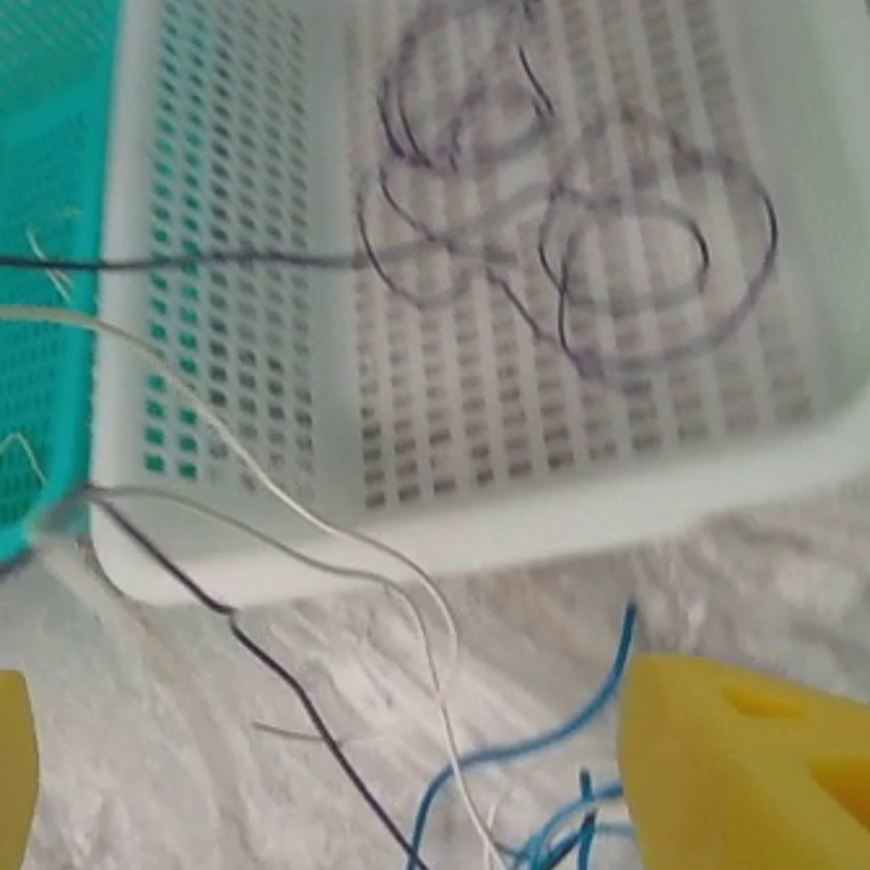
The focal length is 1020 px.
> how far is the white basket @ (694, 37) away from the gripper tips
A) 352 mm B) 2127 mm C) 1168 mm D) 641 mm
A) 352 mm
